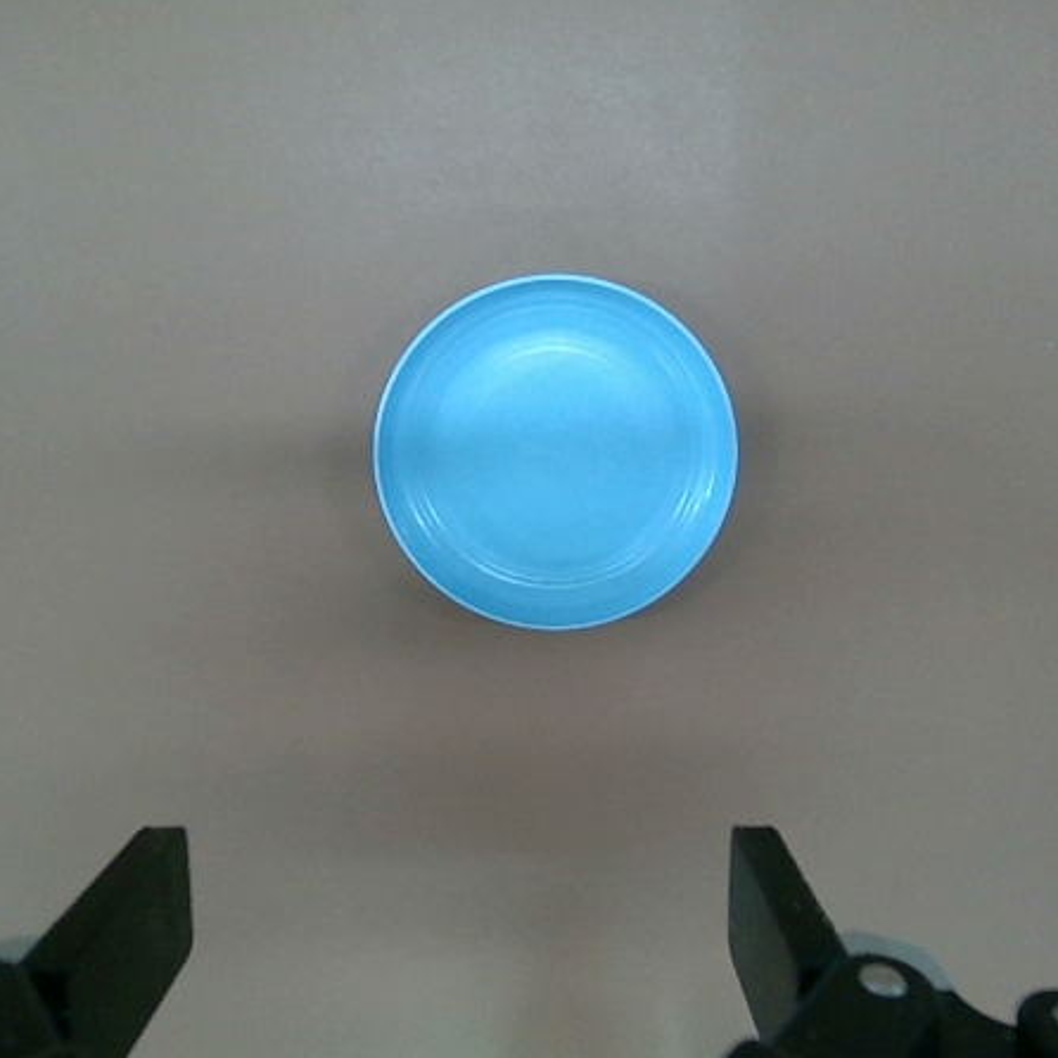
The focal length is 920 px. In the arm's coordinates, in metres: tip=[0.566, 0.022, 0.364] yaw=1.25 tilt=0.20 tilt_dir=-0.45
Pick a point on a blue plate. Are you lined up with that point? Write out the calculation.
Blue plate: at (553, 454)
Where the gripper would land: (516, 428)
Offset right in the picture ≈ 0.021 m
Offset up in the picture ≈ -0.014 m
Picture right, in the arm's axes = (cos(yaw), sin(yaw)) = (cos(1.25), sin(1.25)) = (0.315, 0.949)
Picture up, in the arm's axes = (-sin(yaw), cos(yaw)) = (-0.949, 0.315)
Move = offset right * picture right + offset up * picture up = 0.021 * (0.315, 0.949) + (-0.014) * (-0.949, 0.315) = (0.020, 0.016) m
New position = tip + move = (0.566, 0.022) + (0.020, 0.016) = (0.586, 0.038) m
Length of the move = sqrt(0.020^2 + 0.016^2) = 0.026 m
Lined up (within 0.02 m)? 0.026 >= 0.02, so no
